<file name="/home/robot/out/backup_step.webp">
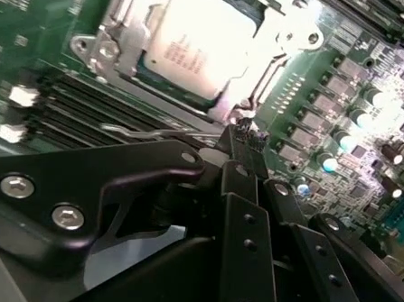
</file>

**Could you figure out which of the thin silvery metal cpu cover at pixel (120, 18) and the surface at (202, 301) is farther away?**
the thin silvery metal cpu cover at pixel (120, 18)

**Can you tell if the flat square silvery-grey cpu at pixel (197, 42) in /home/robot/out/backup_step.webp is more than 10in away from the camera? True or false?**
false

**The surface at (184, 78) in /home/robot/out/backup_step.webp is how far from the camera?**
7in

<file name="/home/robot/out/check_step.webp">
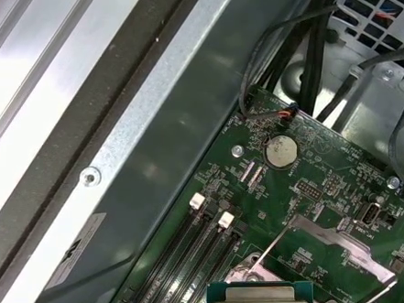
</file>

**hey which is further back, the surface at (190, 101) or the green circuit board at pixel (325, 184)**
the green circuit board at pixel (325, 184)

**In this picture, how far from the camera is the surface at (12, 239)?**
3in

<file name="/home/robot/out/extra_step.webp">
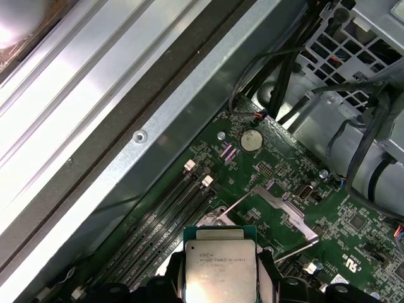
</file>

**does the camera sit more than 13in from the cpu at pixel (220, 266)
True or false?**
false

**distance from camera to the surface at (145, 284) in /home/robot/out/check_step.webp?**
9in

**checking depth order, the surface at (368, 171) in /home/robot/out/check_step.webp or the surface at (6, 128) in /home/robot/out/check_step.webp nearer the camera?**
the surface at (368, 171) in /home/robot/out/check_step.webp

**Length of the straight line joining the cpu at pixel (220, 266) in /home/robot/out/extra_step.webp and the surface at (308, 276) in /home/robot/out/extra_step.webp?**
4in

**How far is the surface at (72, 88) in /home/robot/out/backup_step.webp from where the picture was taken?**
7in

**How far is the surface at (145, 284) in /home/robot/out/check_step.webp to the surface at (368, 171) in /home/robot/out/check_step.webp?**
6in

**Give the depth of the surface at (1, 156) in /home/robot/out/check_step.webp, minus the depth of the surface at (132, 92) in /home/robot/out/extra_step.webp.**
7in

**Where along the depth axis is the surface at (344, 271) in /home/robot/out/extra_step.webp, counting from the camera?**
9in

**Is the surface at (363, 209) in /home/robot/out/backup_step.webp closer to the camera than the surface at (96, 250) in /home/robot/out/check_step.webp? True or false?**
false

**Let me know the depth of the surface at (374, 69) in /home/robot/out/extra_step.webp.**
7in

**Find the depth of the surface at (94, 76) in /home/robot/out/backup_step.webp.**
7in

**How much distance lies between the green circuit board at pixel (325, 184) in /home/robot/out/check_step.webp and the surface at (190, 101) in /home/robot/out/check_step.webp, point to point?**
5in

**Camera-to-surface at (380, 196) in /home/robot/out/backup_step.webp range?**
8in

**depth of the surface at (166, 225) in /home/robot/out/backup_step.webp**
4in

